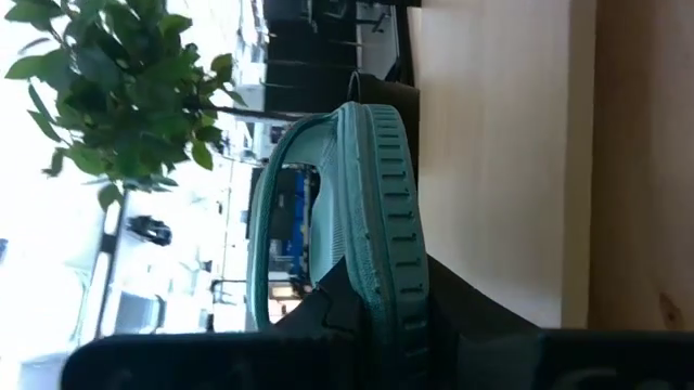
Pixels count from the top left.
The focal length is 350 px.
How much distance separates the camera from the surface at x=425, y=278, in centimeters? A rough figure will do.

8 cm

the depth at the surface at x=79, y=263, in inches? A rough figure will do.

98 in

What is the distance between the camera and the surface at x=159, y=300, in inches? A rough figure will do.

153 in

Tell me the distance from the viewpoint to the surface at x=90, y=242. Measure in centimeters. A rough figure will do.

253 cm

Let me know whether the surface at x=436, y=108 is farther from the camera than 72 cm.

Nope

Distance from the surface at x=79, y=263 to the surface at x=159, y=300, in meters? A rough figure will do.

1.54 m

